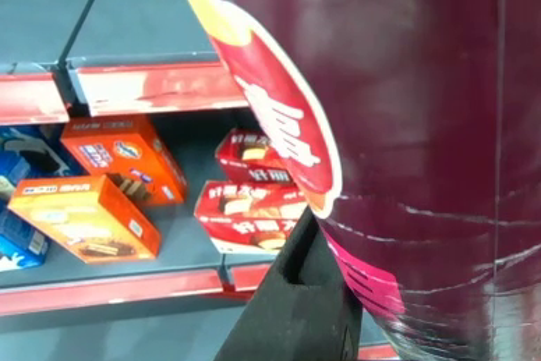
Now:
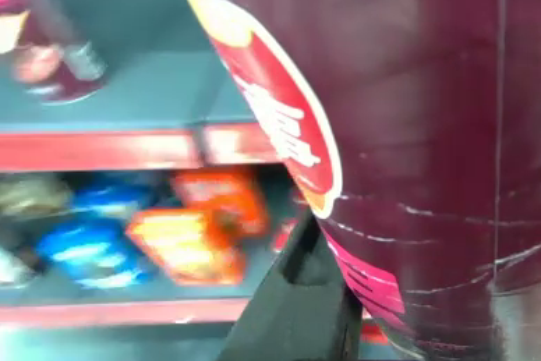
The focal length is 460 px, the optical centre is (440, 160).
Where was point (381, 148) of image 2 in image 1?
on the gripper
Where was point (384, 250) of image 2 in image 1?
on the gripper
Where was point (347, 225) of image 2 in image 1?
on the gripper
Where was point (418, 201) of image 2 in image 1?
on the gripper
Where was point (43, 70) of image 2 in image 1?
out of view
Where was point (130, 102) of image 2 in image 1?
out of view
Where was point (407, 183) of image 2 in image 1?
on the gripper
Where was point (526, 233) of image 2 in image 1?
on the gripper
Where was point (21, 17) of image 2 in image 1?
out of view
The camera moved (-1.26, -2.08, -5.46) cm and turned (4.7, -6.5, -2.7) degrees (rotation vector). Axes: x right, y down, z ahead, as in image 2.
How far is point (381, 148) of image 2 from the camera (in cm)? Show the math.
Same point in image 1: it moves with the camera, so can't triangulate
Estimated depth ~ 5.1 cm
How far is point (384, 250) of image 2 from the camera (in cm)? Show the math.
Same point in image 1: it moves with the camera, so can't triangulate
Estimated depth ~ 6.6 cm
